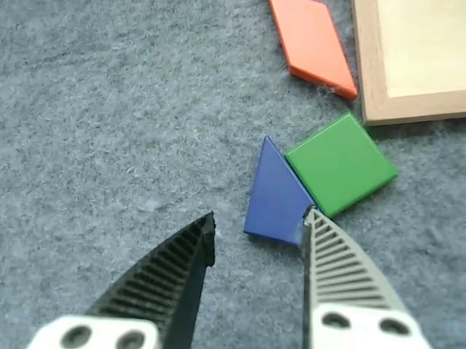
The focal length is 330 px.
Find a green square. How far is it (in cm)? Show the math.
Location: (340, 165)
Edges: (306, 187), (374, 143)
Size in pixels = sqrt((374 - 306)^2 + (187 - 143)^2) = 81 px
True size ≈ 3.4 cm
Depth = focal length * true size / size in pixels = 330 * 3.4 / 81 = 13.9 cm
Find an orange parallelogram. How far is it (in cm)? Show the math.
Location: (313, 49)
Edges: (286, 58), (339, 40)
Size in pixels = sqrt((339 - 286)^2 + (58 - 40)^2) = 56 px
True size ≈ 2.5 cm
Depth = focal length * true size / size in pixels = 330 * 2.5 / 56 = 14.7 cm
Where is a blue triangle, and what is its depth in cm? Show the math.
Location: (280, 200)
Edges: (253, 184), (311, 197)
Size in pixels = sqrt((311 - 253)^2 + (197 - 184)^2) = 59 px
True size ≈ 2.6 cm
Depth = focal length * true size / size in pixels = 330 * 2.6 / 59 = 14.5 cm
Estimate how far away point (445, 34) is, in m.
0.15
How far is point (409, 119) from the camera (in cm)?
14.0
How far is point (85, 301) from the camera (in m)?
0.17
